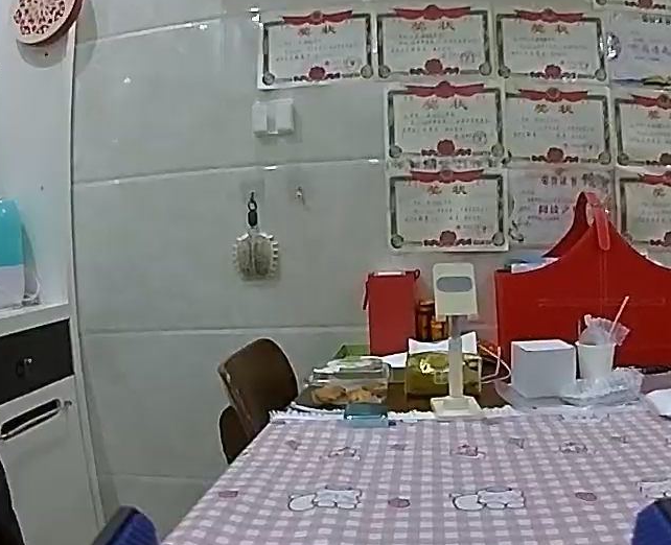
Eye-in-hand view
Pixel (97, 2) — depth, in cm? About 161.1 cm.
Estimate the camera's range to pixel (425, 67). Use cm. About 149.1 cm.
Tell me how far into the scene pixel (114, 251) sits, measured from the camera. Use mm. About 1626 mm.
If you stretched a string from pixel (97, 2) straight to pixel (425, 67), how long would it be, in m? About 0.927 m.
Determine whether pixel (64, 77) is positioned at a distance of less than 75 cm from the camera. No.
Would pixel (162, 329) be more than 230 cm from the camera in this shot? No.
